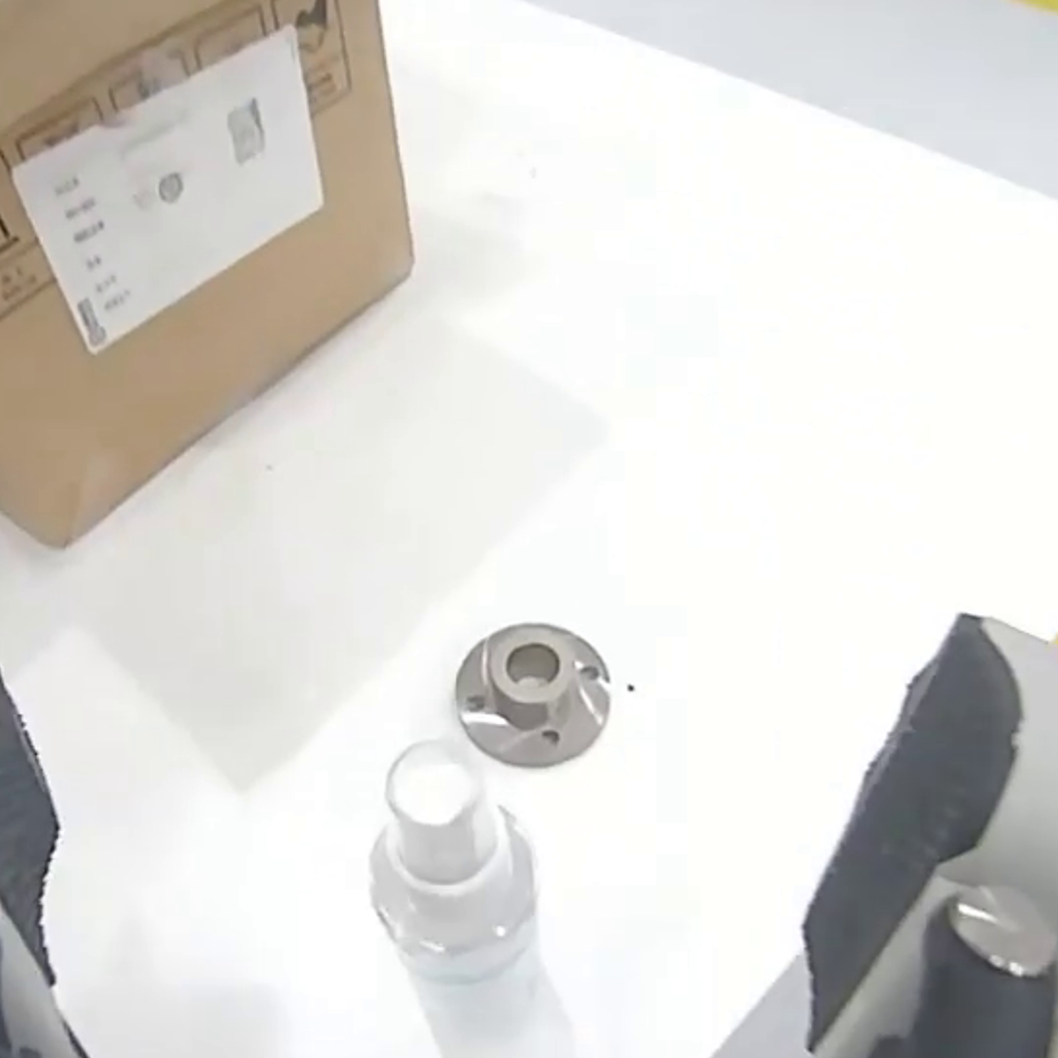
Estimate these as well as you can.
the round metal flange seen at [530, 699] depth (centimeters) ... 32
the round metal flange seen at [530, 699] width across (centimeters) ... 6
